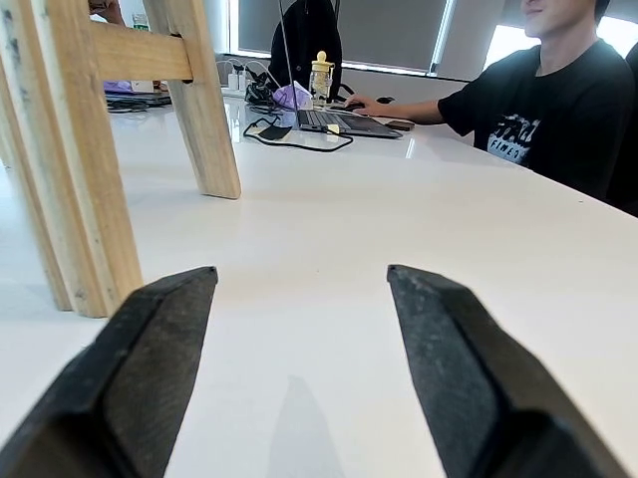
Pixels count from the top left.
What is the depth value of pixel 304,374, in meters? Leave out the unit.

0.129

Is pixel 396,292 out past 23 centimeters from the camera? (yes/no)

No.

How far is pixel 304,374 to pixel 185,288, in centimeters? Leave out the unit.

7.1

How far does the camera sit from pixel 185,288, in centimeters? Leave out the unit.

7.9

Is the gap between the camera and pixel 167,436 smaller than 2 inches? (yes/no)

No.

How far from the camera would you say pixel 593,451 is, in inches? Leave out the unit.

1.7

